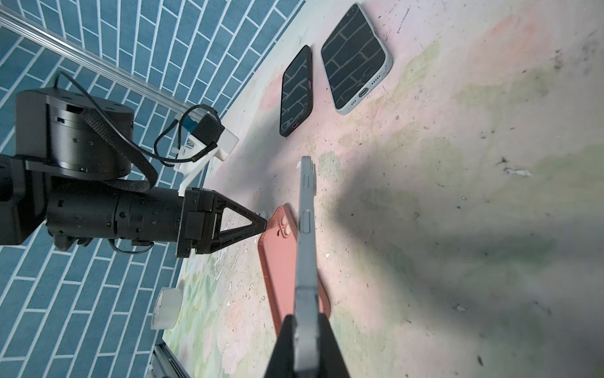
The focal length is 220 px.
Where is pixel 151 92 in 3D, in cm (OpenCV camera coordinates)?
(-52.6, -31.3, 79.5)

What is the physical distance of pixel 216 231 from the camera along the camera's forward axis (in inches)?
9.38

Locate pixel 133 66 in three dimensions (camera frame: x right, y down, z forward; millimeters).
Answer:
(-539, -365, 734)

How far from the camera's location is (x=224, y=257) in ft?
1.41

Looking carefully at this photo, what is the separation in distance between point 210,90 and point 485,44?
0.79 metres

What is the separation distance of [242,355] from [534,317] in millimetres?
295

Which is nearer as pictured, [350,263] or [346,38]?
[350,263]

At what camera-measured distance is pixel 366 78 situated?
240 millimetres

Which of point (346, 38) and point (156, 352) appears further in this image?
point (156, 352)

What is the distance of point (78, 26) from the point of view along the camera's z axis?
0.64 metres

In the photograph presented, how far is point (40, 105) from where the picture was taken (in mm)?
164

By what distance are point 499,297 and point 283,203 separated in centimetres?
24.1

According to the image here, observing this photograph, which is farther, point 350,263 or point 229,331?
point 229,331

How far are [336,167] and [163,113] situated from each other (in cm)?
81.8

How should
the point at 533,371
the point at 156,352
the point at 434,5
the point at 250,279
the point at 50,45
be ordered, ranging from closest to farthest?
the point at 533,371, the point at 434,5, the point at 250,279, the point at 156,352, the point at 50,45

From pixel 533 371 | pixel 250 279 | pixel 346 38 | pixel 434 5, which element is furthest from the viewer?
pixel 250 279

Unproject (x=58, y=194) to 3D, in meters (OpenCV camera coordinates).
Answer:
(-0.205, 0.005, 0.188)

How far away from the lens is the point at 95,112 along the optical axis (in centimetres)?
17.2

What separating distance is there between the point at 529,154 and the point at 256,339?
0.30m

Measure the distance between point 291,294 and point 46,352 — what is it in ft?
2.28

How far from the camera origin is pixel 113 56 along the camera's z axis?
0.71 metres

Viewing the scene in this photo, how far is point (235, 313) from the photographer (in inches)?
12.90

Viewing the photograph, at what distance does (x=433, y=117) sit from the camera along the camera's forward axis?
177 millimetres
